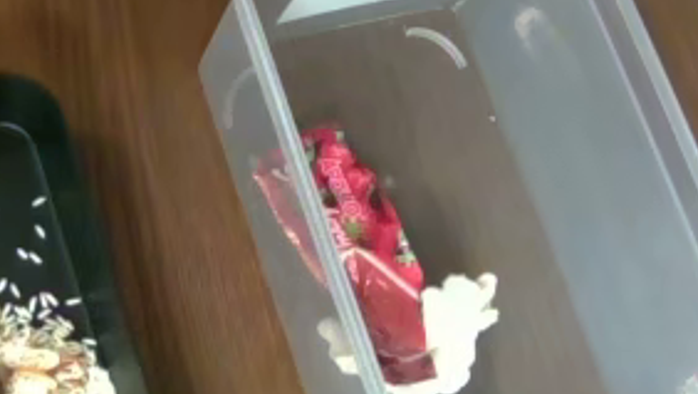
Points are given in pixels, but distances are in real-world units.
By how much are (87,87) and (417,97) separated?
7.07 inches

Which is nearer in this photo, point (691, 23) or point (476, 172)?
point (476, 172)

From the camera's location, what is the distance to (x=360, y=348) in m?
0.297

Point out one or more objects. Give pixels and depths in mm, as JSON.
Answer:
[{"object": "red wrapper", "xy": [350, 216], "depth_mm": 401}]

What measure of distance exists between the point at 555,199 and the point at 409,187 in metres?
0.081

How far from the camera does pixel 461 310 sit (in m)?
0.393

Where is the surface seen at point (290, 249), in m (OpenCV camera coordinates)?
(-0.028, 0.024, 0.372)

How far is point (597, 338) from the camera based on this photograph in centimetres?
45.7

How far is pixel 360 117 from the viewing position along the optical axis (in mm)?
433

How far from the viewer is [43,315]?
336 millimetres

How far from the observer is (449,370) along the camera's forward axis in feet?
1.297

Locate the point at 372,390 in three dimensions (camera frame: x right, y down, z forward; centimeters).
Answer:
(0.7, 6.9, 29.5)

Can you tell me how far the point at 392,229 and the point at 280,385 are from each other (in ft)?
0.303

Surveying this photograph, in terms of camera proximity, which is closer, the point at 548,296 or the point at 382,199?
the point at 382,199

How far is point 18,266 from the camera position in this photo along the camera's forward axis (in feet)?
1.104

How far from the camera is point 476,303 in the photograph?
1.292 ft

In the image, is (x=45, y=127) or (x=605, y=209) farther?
(x=605, y=209)

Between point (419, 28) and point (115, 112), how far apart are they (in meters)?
0.182
